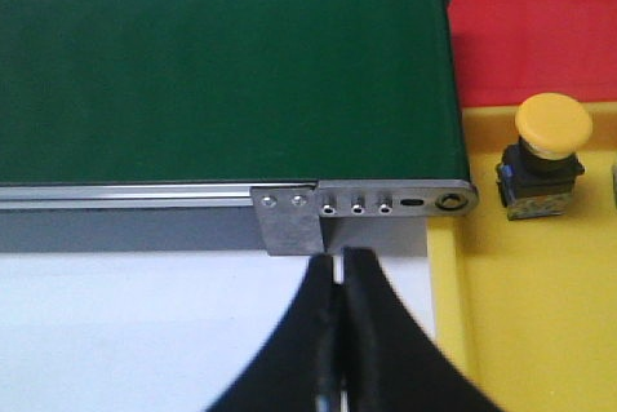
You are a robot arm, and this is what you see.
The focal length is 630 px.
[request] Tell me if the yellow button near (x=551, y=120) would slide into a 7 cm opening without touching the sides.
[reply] yes
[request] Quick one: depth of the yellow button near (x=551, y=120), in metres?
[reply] about 0.323 m
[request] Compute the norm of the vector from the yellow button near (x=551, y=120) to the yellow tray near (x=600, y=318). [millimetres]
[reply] about 108 mm
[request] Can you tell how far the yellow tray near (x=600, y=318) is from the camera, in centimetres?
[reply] about 33.5 cm
